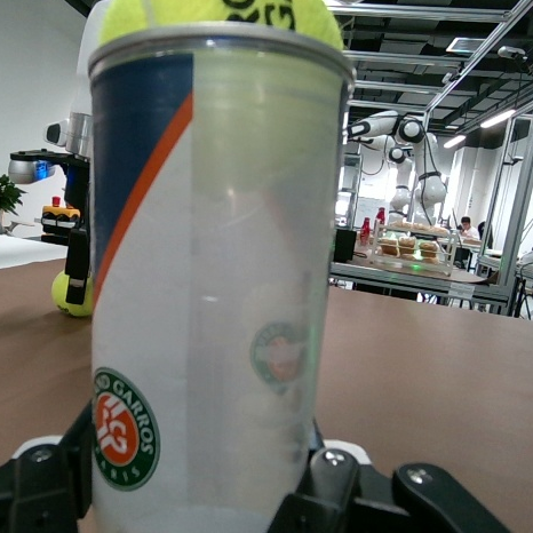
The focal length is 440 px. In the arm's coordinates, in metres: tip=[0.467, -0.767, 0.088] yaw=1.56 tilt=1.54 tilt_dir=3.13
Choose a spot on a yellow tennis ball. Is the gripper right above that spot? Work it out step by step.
Yellow tennis ball: pixel (294, 7)
Going straight down, the gripper lands: below the image
Offset right in the image ≈ 0.010 m
Offset up in the image ≈ -0.060 m (as if seen from straight overhead; perspective puts the point's pixel above the landing spot)
Image right, in the arm's axes = (cos(yaw), sin(yaw)) = (cos(1.56), sin(1.56)) = (0.011, 1.000)
Image up, in the arm's axes = (-sin(yaw), cos(yaw)) = (-1.000, 0.011)
Move = offset right × image right + offset up × image up = 0.010 × (0.011, 1.000) + (-0.060) × (-1.000, 0.011) = (0.060, 0.009) m
Target = tip + move = (0.467, -0.767) + (0.060, 0.009) = (0.527, -0.758) m
Distance to move = √(0.060² + 0.009²) = 0.061 m
Lined up (within 0.02 m)? 0.061 ≥ 0.02, so no
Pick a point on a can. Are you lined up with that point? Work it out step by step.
Can: pixel (217, 116)
Going straight down, the gripper lands: below the image
Offset right in the image ≈ -0.003 m
Offset up in the image ≈ -0.063 m (as if seen from straight overhead; perspective puts the point's pixel above the landing spot)
Image right, in the arm's axes = (cos(yaw), sin(yaw)) = (cos(1.56), sin(1.56)) = (0.011, 1.000)
Image up, in the arm's axes = (-sin(yaw), cos(yaw)) = (-1.000, 0.011)
Move = offset right × image right + offset up × image up = -0.003 × (0.011, 1.000) + (-0.063) × (-1.000, 0.011) = (0.063, -0.004) m
Target = tip + move = (0.467, -0.767) + (0.063, -0.004) = (0.530, -0.771) m
Distance to move = √(0.063² + (-0.004)²) = 0.063 m
Lined up (within 0.02 m)? 0.063 ≥ 0.02, so no
